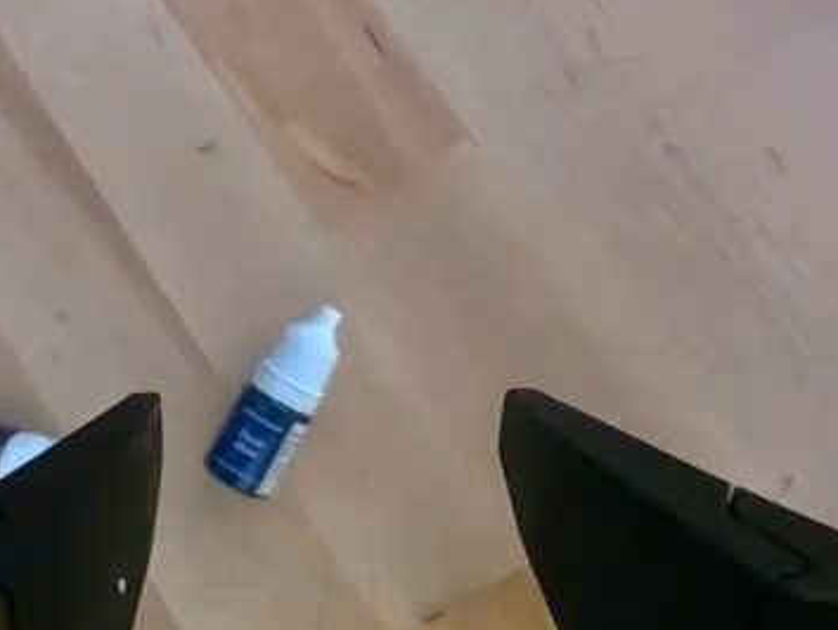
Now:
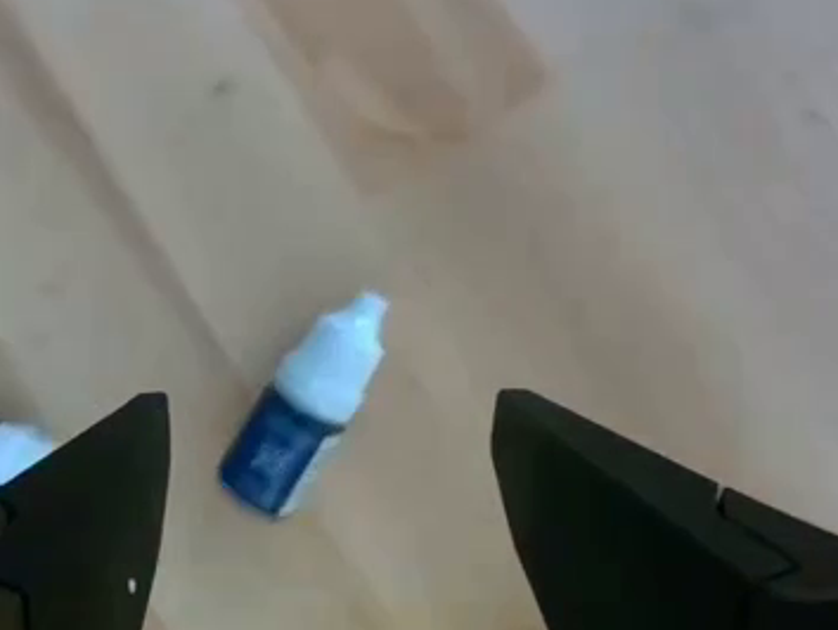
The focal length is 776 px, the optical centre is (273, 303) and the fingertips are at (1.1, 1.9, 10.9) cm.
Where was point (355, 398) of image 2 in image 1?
[318, 393]
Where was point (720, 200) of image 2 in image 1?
[609, 221]
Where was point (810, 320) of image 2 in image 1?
[688, 314]
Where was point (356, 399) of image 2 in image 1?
[319, 393]
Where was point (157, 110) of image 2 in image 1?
[152, 166]
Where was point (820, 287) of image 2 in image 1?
[693, 287]
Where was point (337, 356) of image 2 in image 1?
[302, 358]
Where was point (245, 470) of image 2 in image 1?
[227, 456]
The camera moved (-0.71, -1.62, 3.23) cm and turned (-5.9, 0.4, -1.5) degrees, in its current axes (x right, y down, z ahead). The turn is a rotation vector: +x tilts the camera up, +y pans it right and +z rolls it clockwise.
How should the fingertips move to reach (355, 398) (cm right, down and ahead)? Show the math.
Same point in image 1: (318, 393)
Lens distortion: small
With the camera's turn undone = (318, 393) rotated by (5.9, -0.4, 1.5) degrees = (311, 314)
Disparity in y = 314 − 398 = -84 px
Pixels from centre = 314 − 303 = 11 px
Depth = (focal length × move down − pixels from centre × move ahead) / disparity = (776 × (-1.62) − 11 × 3.23) / (-84) = (-1257.12 − 35.53) / (-84) = -1292.65 / (-84) = 15.4 cm
Right of the camera = (x − centre x) × depth / focal length = (355 − 273) × 15.4 / 776 = 1.6 cm
Down from the camera = (y − centre y) × depth / focal length = (398 − 303) × 15.4 / 776 = 1.9 cm
From the fingertips = (right, down, depth) − fingertips = (1.6, 1.9, 15.4) − (1.1, 1.9, 10.9) = (0.5, 0.0, 4.5) cm
Would closing now pinch that exact spot? no
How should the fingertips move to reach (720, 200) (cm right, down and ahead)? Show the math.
Same point in image 1: (609, 221)
Lens distortion: small
With the camera's turn undone = (609, 221) rotated by (5.9, -0.4, 1.5) degrees = (611, 148)
Disparity in x = 611 − 720 = -109 px
Pixels from centre = 611 − 273 = 338 px
Depth = (focal length × move right − pixels from centre × move ahead) / disparity = (776 × (-0.71) − 338 × 3.23) / (-109) = (-550.96 − 1091.74) / (-109) = -1642.7 / (-109) = 15.1 cm
Right of the camera ≈ 8.9 cm
Down from the camera ≈ -2.0 cm
From the fingertips = (right, down, depth) − fingertips = (8.9, -2.0, 15.1) − (1.1, 1.9, 10.9) = (7.8, -3.9, 4.2) cm
Would closing now pinch that exact spot? no
